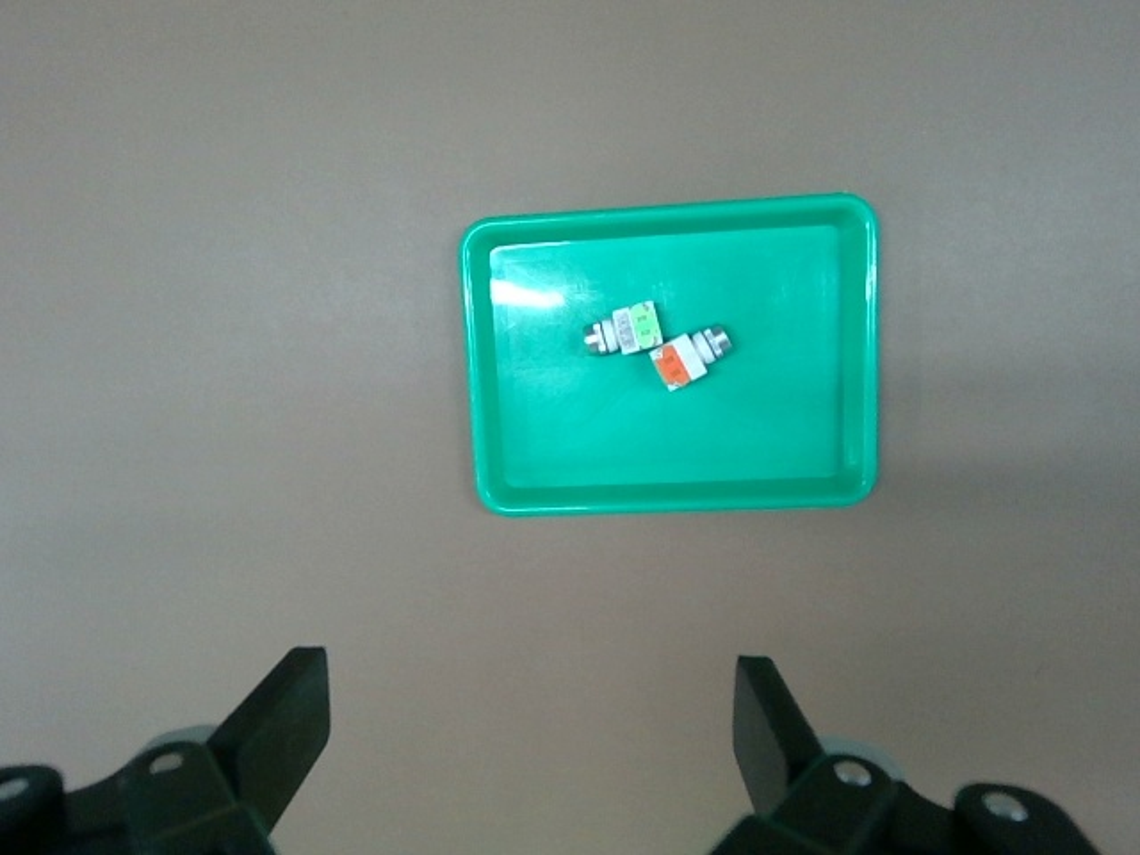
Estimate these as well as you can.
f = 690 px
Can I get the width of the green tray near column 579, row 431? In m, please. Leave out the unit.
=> 0.337
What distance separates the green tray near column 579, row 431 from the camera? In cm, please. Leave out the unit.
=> 60.8
